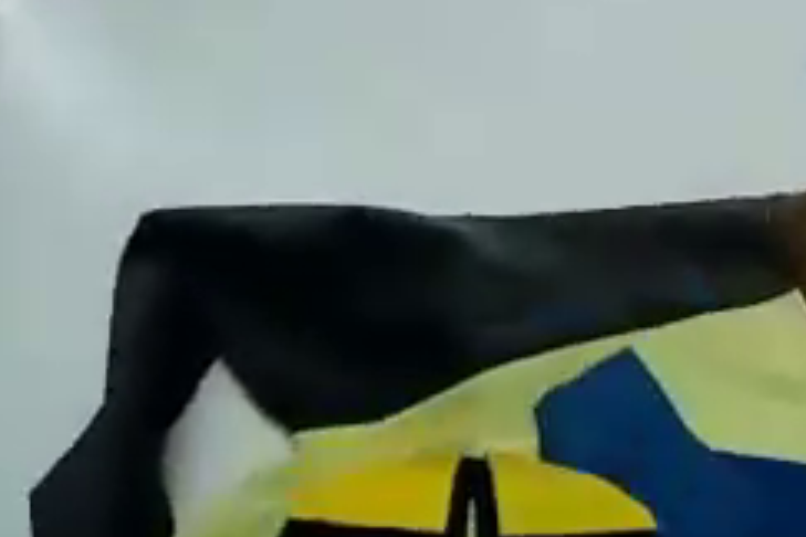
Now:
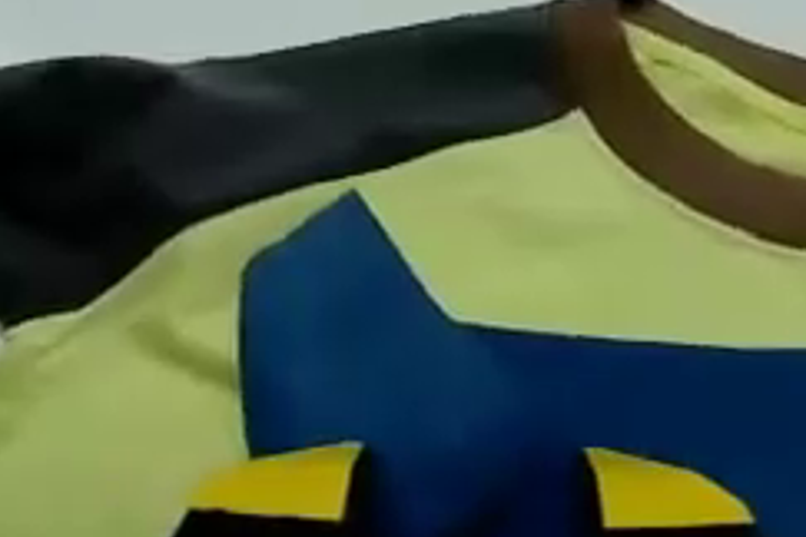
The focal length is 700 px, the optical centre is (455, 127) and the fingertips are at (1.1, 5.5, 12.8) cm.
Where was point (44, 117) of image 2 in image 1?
[337, 259]
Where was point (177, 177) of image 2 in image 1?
[475, 324]
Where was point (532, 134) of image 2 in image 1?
[762, 307]
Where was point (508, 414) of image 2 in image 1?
[744, 518]
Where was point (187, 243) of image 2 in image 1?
[488, 380]
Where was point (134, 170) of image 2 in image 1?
[431, 314]
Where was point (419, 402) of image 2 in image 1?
[682, 508]
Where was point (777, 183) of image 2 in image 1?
out of view
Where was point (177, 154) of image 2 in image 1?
[473, 304]
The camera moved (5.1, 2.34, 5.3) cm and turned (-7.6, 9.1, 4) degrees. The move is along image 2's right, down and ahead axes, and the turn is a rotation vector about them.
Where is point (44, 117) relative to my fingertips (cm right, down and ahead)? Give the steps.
In image 1: (337, 259)
Lens distortion: too large to triangulate
Depth ≈ 20.3 cm
Right of the camera ≈ -13.6 cm
Down from the camera ≈ -0.3 cm
From the fingertips = (right, down, depth) − fingertips = (-13.6, -0.3, 20.3) − (1.1, 5.5, 12.8) = (-14.7, -5.8, 7.5) cm
If I closed now, would that point be between the fingertips? no
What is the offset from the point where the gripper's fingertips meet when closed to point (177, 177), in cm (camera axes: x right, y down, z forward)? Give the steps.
In image 1: (475, 324)
Lens distortion: too large to triangulate
Depth ≈ 18.3 cm
Right of the camera ≈ -7.7 cm
Down from the camera ≈ 1.4 cm
From the fingertips = (right, down, depth) − fingertips = (-7.7, 1.4, 18.3) − (1.1, 5.5, 12.8) = (-8.8, -4.1, 5.5) cm
If I closed now, would that point be between the fingertips? no
